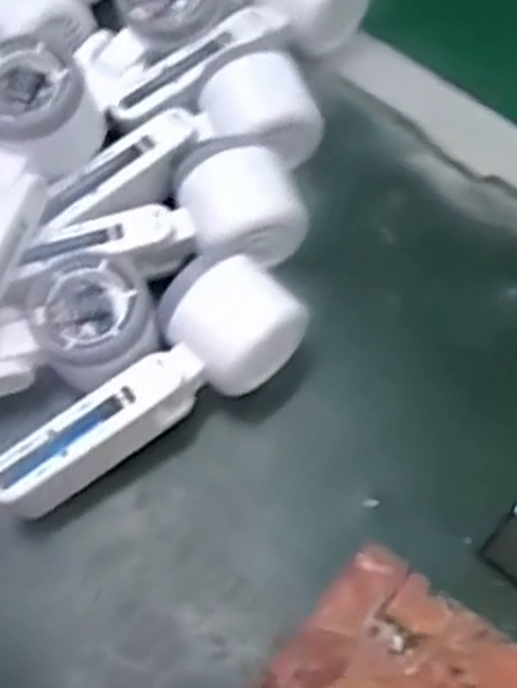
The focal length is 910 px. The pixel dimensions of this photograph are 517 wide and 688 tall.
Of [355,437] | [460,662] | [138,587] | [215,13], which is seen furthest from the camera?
[215,13]

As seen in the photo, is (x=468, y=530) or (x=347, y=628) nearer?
(x=347, y=628)

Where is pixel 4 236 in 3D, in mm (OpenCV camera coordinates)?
(-122, -52, 443)

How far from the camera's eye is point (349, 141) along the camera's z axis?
0.519 m

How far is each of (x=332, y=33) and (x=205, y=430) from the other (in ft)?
0.811

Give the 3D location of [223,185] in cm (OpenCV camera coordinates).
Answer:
(-1.8, -8.1, 46.7)

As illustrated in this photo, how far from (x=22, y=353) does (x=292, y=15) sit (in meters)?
0.245

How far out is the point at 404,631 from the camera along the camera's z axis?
376mm

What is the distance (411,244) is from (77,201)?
0.593 feet

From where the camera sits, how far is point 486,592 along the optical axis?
0.423 metres

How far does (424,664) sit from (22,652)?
18.3cm

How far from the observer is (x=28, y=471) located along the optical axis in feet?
1.362

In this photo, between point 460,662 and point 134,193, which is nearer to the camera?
point 460,662

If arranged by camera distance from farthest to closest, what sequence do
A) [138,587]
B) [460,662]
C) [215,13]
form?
1. [215,13]
2. [138,587]
3. [460,662]

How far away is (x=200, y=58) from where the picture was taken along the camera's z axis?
20.14 inches

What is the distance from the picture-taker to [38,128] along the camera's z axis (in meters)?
0.447

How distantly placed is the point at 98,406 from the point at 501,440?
0.198 metres

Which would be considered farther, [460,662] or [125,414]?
[125,414]

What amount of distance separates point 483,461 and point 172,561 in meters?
0.159

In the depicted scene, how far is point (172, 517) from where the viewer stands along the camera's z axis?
0.436 m

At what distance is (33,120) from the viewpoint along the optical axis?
44.5 cm

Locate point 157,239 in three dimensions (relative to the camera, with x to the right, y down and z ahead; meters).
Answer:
(-0.051, -0.053, 0.462)

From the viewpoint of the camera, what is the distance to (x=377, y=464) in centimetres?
45.2
